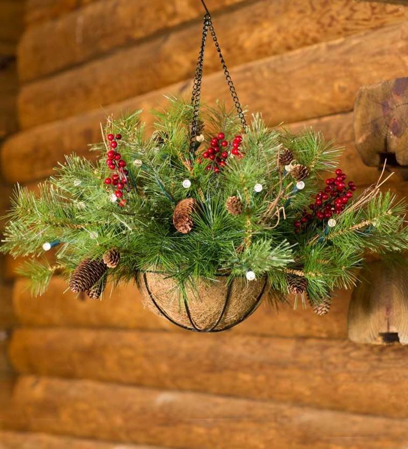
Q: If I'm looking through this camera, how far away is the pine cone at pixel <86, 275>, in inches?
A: 77.3 inches.
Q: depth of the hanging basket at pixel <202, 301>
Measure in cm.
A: 197.6 centimetres.
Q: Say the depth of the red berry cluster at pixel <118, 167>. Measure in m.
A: 1.993 metres.
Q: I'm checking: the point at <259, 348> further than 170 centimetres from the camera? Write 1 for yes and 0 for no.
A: 1
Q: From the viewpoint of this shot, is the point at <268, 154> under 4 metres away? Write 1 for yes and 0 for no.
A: 1
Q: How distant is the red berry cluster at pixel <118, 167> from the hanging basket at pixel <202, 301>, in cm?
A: 30.0 centimetres.
